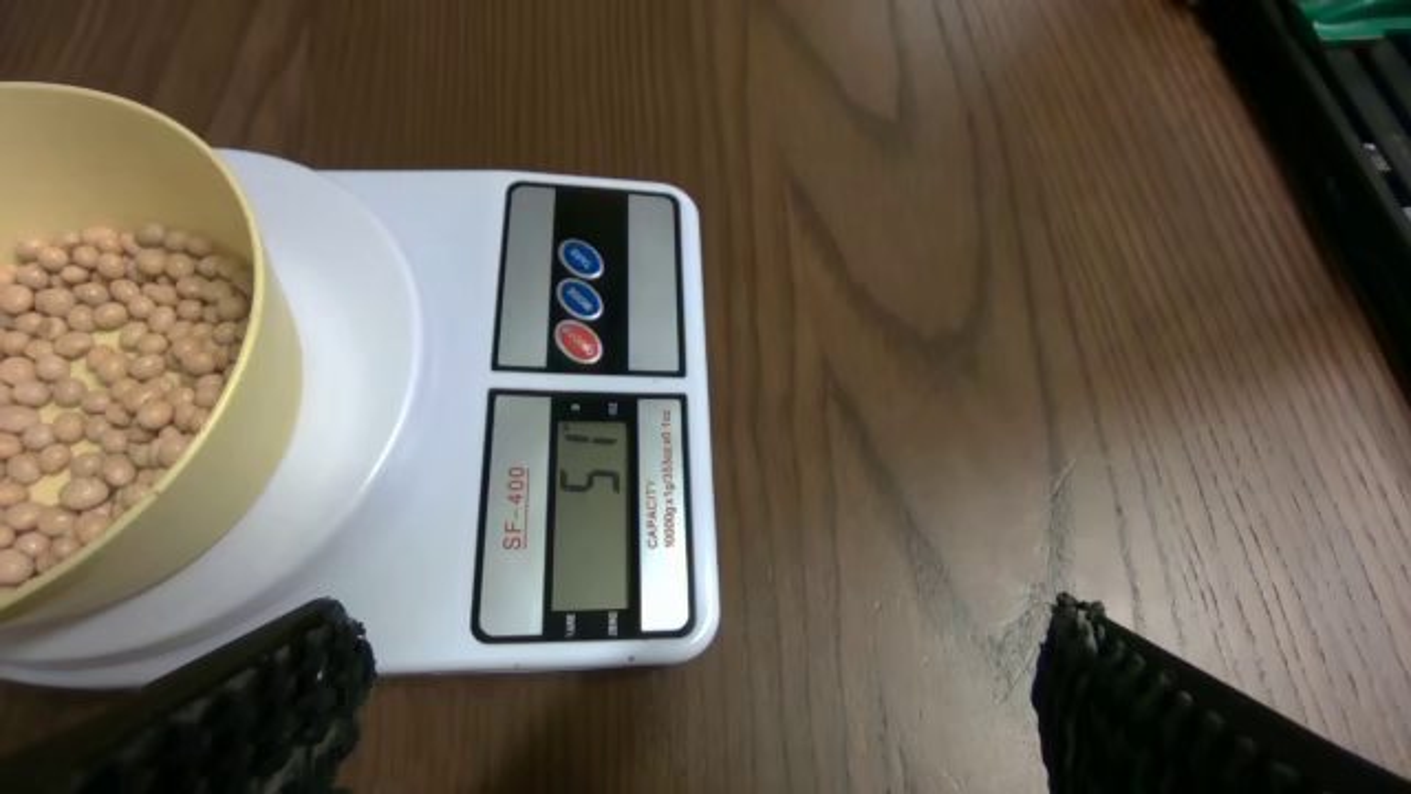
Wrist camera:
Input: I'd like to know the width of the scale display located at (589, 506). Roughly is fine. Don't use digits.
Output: two centimetres
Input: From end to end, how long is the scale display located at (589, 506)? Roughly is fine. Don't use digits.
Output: five centimetres
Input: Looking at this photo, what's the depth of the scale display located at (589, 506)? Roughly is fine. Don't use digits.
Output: nineteen centimetres
